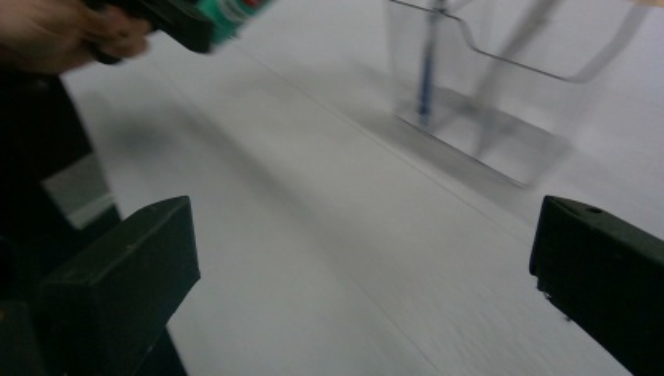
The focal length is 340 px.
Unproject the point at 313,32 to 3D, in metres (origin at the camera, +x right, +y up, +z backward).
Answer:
(-0.021, 0.191, -0.419)

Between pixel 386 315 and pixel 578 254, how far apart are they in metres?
0.135

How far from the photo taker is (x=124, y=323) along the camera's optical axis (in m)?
0.063

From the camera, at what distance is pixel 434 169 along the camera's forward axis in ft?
0.832

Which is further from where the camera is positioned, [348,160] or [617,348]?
[348,160]

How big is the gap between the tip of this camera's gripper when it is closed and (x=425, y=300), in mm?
113

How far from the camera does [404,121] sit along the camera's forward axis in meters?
0.290

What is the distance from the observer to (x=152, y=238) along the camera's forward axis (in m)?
0.071

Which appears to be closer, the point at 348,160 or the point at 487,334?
the point at 487,334

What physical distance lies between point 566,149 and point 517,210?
0.067m

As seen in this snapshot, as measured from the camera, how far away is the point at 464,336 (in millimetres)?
181

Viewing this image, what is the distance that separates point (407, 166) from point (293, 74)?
181mm

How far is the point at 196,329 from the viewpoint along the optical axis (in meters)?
0.211

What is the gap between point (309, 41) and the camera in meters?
0.407

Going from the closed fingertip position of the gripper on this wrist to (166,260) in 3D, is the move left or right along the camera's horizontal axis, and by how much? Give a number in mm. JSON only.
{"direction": "left", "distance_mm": 46}

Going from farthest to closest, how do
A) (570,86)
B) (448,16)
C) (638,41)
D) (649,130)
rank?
1. (638,41)
2. (649,130)
3. (448,16)
4. (570,86)

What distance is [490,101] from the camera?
0.675ft

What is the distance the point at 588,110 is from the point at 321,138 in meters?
0.211

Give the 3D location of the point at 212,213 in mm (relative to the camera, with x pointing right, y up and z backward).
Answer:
(-93, -21, -267)

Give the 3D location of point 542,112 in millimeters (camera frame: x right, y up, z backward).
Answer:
(114, 41, -182)

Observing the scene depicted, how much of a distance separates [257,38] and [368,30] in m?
0.144

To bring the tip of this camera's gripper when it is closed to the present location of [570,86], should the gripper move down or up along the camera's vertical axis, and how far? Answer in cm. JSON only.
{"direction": "up", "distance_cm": 5.5}

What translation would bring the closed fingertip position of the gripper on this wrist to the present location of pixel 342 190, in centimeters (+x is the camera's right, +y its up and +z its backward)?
(-0.1, 0.4, -14.5)

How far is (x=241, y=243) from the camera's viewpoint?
0.244 m

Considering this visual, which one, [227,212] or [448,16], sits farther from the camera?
[227,212]

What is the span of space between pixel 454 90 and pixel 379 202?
9.1 centimetres

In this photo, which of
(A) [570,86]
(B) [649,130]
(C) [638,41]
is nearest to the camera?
(A) [570,86]
